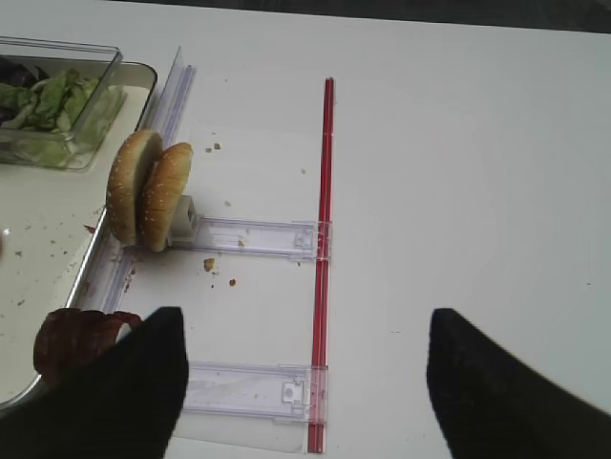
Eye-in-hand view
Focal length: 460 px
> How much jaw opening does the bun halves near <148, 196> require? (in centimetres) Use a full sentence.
Width-wise, the bun halves near <148, 196> comes in at 2.6 centimetres.
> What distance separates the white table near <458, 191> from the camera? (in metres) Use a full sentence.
From the lens, the white table near <458, 191> is about 0.454 metres away.
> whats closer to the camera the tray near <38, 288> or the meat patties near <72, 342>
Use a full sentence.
Of the tray near <38, 288> and the meat patties near <72, 342>, the lower depth value goes to the meat patties.
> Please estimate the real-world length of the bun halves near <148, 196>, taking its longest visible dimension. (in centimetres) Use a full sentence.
The longest measurement of the bun halves near <148, 196> is around 8.1 centimetres.
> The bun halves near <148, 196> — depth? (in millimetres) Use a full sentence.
The camera sees the bun halves near <148, 196> at a depth of 338 millimetres.
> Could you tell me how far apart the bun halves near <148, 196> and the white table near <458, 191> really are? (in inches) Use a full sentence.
The actual distance between the bun halves near <148, 196> and the white table near <458, 191> is close to 11.3 inches.
